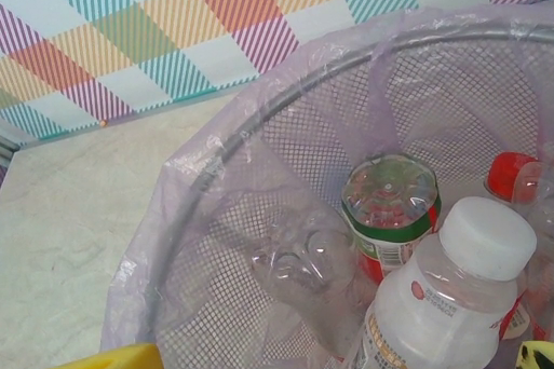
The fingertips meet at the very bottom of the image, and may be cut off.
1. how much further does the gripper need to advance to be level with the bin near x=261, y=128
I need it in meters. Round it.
0.15
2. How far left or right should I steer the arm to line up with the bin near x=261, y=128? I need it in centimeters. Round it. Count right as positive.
-4
